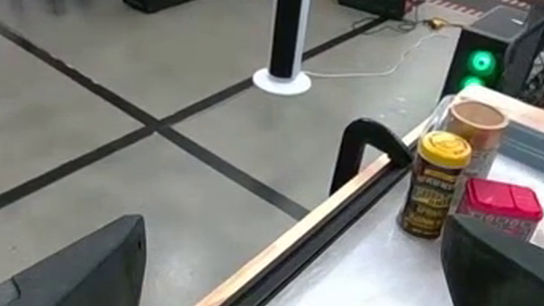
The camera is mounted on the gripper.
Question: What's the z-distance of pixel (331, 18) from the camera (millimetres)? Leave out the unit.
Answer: 3567

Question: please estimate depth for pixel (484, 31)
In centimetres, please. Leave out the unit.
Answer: 222.4

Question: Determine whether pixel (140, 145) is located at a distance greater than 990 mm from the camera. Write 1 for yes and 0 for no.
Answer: 1

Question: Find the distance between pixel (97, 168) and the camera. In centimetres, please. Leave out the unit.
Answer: 200.2

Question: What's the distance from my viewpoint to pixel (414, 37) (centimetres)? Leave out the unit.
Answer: 339.3

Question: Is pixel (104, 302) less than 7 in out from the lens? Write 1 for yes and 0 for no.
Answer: 1

